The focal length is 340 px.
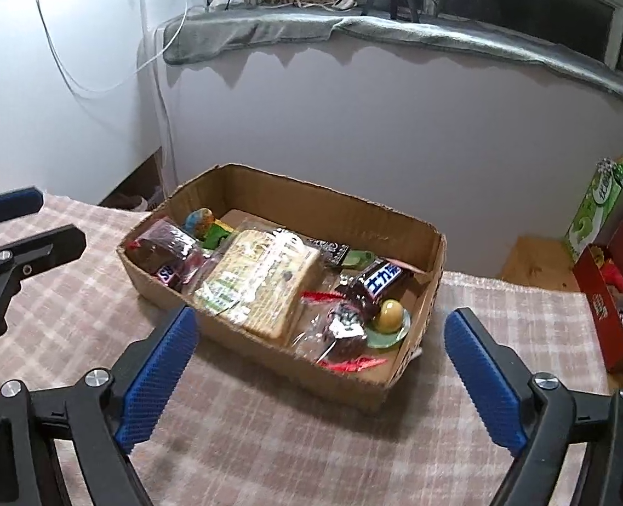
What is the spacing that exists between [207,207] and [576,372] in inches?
16.85

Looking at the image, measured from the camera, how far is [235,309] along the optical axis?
25.7 centimetres

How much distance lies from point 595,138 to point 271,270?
2.490ft

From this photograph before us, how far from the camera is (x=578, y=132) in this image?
53.4 cm

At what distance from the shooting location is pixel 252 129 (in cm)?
72.7

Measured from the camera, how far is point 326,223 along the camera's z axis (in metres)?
0.351

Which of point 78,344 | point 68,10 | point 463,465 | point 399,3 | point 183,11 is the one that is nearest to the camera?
point 463,465

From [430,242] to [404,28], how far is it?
0.459m

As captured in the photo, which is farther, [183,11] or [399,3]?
[399,3]

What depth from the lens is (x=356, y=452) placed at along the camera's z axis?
0.698ft

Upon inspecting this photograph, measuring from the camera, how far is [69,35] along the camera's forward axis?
40.4 cm

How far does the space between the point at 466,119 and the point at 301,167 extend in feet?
1.269

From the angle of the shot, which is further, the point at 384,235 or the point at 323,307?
the point at 384,235

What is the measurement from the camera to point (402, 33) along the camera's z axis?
513 millimetres

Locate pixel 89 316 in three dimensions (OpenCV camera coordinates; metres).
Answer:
(-0.224, 0.070, 0.285)

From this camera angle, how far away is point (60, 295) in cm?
29.9

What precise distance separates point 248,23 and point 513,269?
2.770 ft

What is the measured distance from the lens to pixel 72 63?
1.449ft

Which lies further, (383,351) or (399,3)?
(399,3)

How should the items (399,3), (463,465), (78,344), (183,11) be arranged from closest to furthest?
(463,465) < (78,344) < (183,11) < (399,3)

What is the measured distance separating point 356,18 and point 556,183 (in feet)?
1.914

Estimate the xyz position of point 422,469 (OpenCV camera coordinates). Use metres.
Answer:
(0.078, 0.159, 0.198)

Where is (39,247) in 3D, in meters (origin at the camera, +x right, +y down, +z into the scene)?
(-0.128, 0.001, 0.121)
